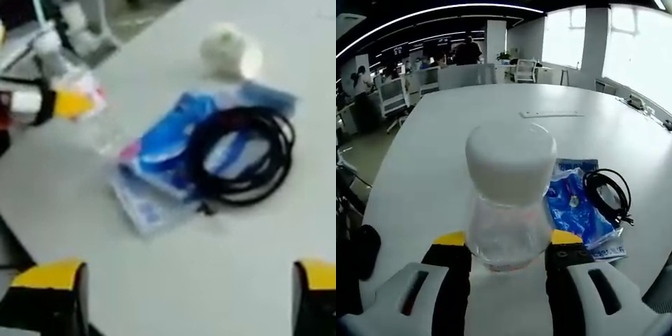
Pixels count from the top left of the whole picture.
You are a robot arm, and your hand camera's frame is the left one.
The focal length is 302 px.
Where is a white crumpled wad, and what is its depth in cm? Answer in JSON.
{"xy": [230, 52], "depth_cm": 38.0}
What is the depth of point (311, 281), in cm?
8.7
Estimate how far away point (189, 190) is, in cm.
27.6
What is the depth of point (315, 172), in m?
0.251
